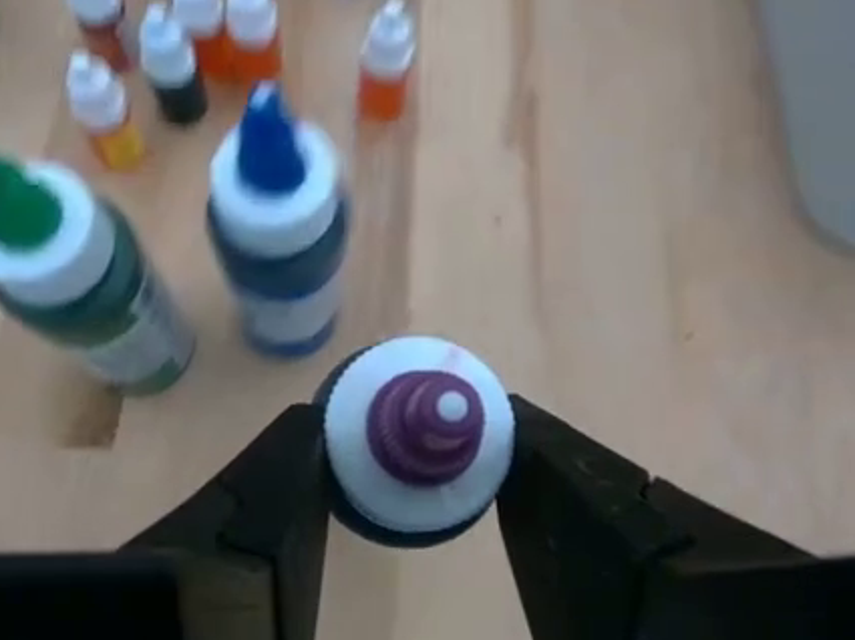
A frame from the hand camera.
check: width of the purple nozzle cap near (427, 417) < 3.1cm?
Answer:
yes
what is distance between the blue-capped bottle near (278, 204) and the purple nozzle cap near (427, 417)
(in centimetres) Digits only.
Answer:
7.2
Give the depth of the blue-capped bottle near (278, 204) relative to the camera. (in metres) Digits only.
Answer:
0.137
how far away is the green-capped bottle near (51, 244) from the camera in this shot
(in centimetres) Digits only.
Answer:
13.0
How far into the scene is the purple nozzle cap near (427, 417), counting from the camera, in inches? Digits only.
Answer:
3.1
